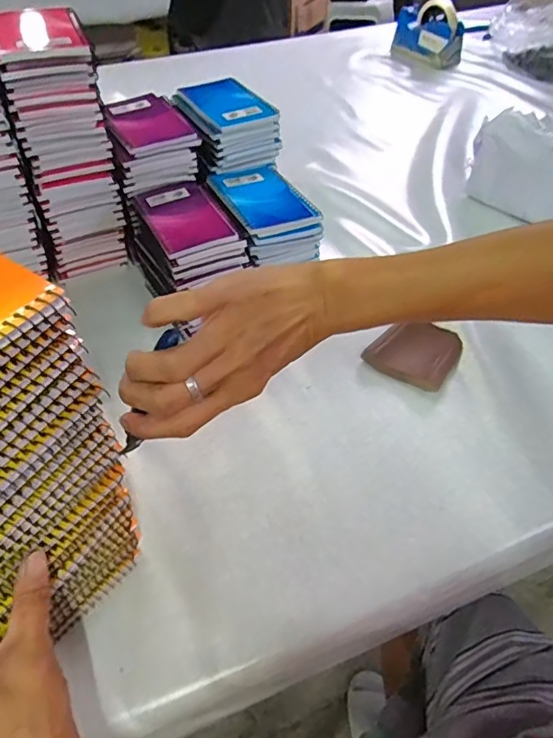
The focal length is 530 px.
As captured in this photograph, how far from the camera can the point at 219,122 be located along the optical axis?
65.2 cm

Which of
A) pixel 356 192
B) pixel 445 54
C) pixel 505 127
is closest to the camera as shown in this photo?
pixel 505 127

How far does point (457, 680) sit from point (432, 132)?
35.39 inches

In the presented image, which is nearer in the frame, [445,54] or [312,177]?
[312,177]

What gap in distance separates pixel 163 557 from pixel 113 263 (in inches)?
16.92

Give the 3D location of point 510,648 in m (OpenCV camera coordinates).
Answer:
(0.248, 0.296, 0.579)

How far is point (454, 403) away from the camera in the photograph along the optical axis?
0.58 meters

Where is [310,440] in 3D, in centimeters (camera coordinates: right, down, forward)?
(3.5, 7.4, 55.3)

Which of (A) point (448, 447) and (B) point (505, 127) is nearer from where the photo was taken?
(A) point (448, 447)

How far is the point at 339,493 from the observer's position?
512 millimetres

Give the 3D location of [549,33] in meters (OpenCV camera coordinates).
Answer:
(0.608, -0.748, 1.198)

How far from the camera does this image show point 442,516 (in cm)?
49.2

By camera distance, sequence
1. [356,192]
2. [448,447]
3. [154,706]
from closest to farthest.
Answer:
1. [154,706]
2. [448,447]
3. [356,192]

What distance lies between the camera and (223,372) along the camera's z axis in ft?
0.97

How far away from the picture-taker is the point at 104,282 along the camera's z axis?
71.6cm

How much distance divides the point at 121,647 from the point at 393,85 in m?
1.24

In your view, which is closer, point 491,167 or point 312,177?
point 491,167

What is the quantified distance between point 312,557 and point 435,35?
124.8 centimetres

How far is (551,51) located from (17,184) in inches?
48.55

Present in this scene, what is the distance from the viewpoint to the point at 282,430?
559 millimetres

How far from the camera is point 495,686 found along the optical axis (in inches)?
21.58

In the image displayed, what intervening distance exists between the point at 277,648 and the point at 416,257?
1.016ft

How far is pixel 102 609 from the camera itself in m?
0.43
